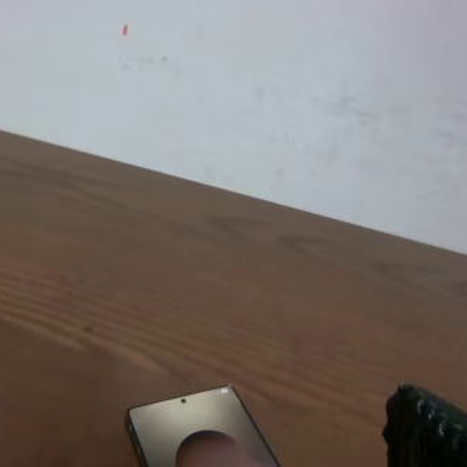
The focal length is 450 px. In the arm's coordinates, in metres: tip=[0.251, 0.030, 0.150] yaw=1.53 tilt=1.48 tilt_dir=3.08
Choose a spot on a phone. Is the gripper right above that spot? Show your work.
Phone: at (206, 457)
Where the gripper would land: below the picture
Error right in the picture ≈ 0.044 m
Error up in the picture ≈ 0.095 m
Picture right, in the arm's axes = (cos(yaw), sin(yaw)) = (cos(1.53), sin(1.53)) = (0.041, 0.999)
Picture up, in the arm's axes = (-sin(yaw), cos(yaw)) = (-0.999, 0.041)
Move = error right · picture right + error up · picture up = 0.044 · (0.041, 0.999) + 0.095 · (-0.999, 0.041) = (-0.093, 0.048) m
Goal = tip + move = (0.251, 0.030) + (-0.093, 0.048) = (0.158, 0.078) m
Distance to move = √((-0.093)² + 0.048²) = 0.105 m
Lined up (within 0.02 m)? 0.105 ≥ 0.02, so no
